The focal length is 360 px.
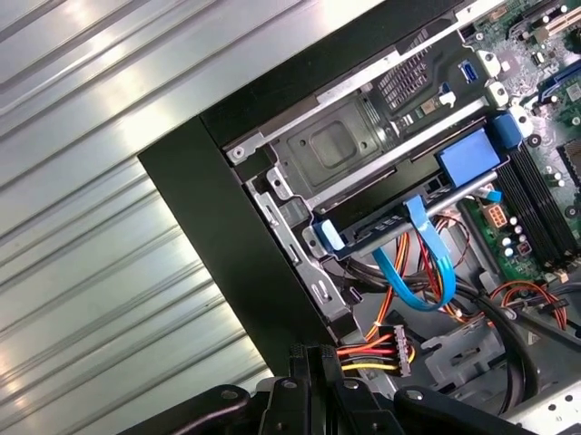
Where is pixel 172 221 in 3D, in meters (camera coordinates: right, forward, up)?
(-0.115, 0.347, 0.001)

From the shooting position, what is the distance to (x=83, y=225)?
1.138 ft

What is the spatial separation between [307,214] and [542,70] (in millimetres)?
283

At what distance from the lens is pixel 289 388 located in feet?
0.349

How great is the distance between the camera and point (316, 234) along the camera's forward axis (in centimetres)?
18.6

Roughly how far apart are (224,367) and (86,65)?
0.319 m

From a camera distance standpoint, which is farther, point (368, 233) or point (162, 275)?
point (162, 275)

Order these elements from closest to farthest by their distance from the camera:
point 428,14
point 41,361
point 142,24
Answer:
point 428,14
point 142,24
point 41,361

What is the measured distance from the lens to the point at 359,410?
93 mm

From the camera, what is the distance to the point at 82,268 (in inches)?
13.76

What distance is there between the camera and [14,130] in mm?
339

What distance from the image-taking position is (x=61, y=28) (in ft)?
1.084

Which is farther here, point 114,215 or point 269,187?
point 114,215

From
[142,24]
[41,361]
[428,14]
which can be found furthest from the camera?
[41,361]

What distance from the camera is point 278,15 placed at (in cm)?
33.3

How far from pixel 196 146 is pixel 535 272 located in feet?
1.072

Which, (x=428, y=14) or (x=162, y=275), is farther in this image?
(x=162, y=275)

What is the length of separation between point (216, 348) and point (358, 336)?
8.49 inches

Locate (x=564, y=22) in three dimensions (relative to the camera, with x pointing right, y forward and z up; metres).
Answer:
(0.233, 0.303, 0.171)

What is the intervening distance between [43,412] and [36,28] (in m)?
0.375

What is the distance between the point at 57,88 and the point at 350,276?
322 millimetres

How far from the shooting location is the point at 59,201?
0.345 meters

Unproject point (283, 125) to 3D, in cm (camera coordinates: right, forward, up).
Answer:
(-0.3, 17.3, 4.7)
